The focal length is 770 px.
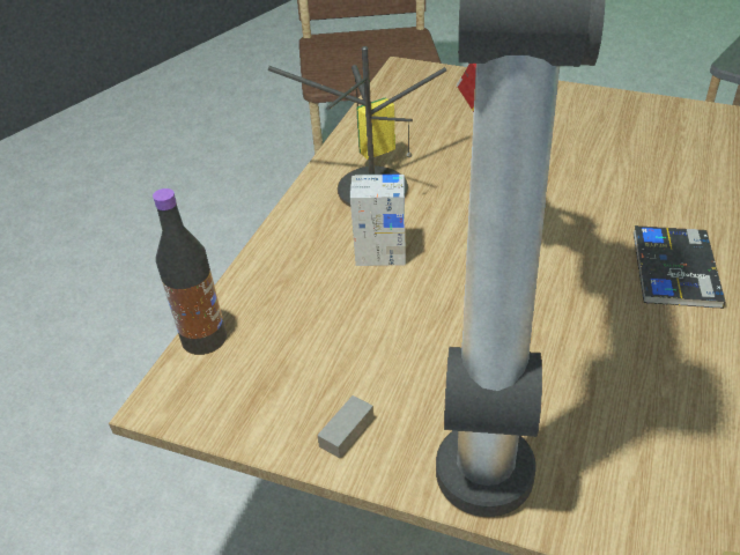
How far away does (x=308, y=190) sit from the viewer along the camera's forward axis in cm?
162.7

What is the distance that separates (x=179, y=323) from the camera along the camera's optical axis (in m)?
1.251

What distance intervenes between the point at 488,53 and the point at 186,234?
2.004 feet

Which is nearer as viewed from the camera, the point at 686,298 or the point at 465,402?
the point at 465,402

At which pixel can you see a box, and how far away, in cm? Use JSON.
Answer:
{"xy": [378, 220], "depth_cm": 136.6}

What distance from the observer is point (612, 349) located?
1255mm

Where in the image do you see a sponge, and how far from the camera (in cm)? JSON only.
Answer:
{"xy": [379, 130], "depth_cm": 160.4}

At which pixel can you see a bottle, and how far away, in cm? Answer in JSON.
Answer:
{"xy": [187, 281], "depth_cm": 118.5}

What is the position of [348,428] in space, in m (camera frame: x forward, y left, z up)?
(1.129, 0.031, -0.221)

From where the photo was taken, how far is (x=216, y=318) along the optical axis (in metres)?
1.268

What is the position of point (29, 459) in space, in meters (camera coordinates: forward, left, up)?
(1.928, 0.833, -0.446)

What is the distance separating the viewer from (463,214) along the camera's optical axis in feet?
5.057

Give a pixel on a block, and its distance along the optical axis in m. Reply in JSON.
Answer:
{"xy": [346, 427], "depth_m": 1.131}

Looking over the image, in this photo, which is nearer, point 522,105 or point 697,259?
point 522,105

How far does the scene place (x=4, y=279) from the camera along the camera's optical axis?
7.992 ft

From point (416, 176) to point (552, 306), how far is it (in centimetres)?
46.6

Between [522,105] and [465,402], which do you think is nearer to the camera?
[522,105]

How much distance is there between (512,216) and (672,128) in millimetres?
1129

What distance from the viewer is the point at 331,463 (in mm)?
1122

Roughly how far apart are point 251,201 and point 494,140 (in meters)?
1.992

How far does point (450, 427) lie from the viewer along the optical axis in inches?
37.32
